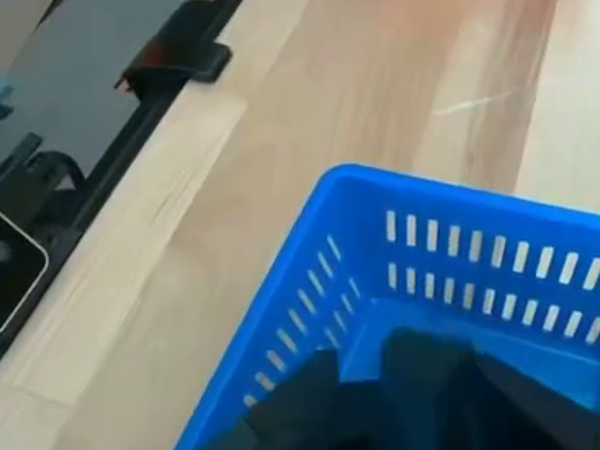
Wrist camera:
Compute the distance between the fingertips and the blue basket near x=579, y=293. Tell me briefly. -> Around 8.0 centimetres to the blue basket.
